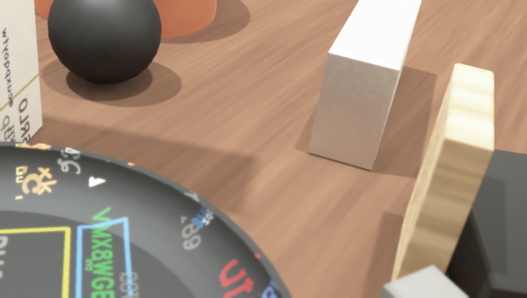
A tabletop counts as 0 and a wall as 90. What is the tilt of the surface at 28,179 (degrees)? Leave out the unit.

36

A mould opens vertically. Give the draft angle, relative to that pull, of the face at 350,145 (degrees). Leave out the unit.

0

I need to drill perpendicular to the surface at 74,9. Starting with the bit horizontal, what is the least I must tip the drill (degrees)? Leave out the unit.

40

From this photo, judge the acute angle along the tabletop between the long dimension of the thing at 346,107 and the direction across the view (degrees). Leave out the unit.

72

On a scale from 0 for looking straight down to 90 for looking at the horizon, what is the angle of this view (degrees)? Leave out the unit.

57

